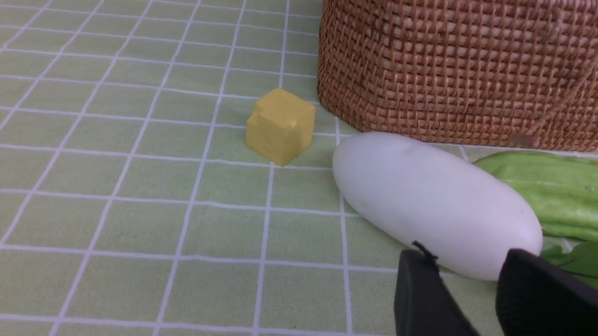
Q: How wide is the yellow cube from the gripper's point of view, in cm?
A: 4.7
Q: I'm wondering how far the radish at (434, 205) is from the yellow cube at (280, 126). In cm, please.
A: 10.7
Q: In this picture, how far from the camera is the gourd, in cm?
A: 23.5
